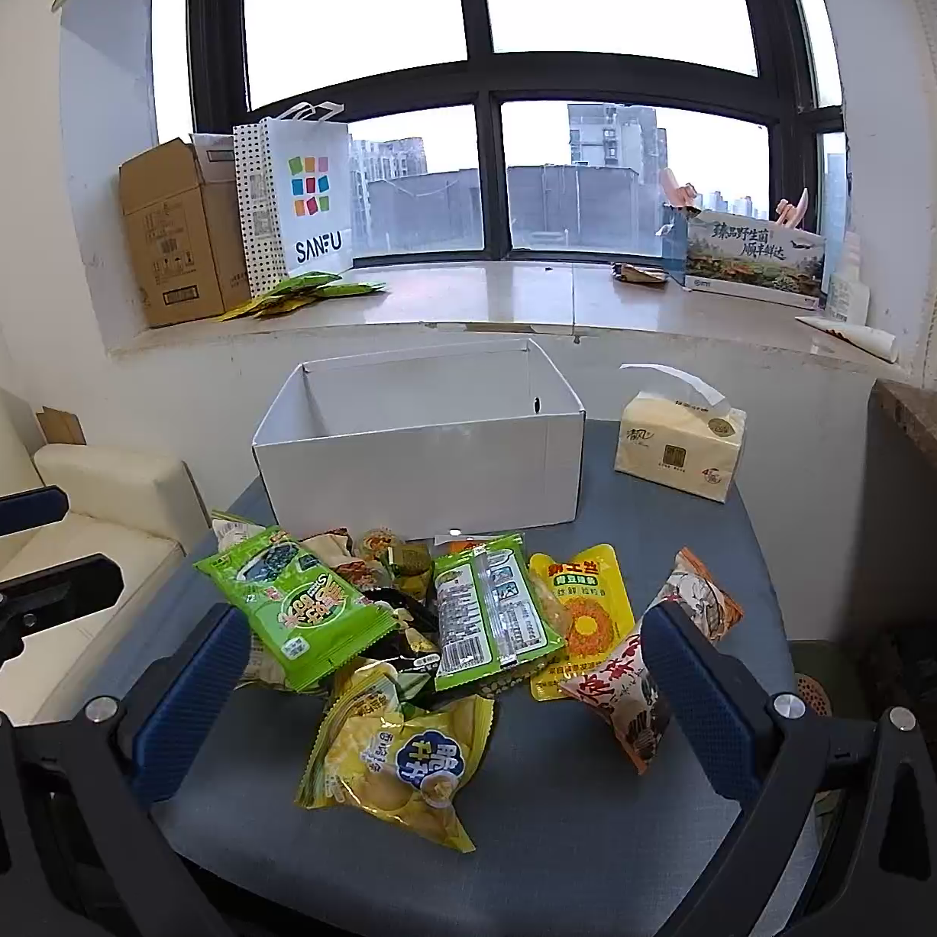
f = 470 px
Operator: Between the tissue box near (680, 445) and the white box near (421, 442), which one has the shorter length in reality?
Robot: the tissue box
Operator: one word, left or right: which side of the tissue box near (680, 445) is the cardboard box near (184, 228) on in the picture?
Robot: left
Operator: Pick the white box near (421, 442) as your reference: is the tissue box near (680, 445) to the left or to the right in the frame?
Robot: right
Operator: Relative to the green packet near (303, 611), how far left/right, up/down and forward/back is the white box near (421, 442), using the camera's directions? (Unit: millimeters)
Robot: right by 72 millimetres / up by 114 millimetres / forward by 102 millimetres
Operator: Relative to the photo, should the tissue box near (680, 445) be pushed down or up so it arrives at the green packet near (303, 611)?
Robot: down
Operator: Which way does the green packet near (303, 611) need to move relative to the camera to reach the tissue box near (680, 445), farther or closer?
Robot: farther
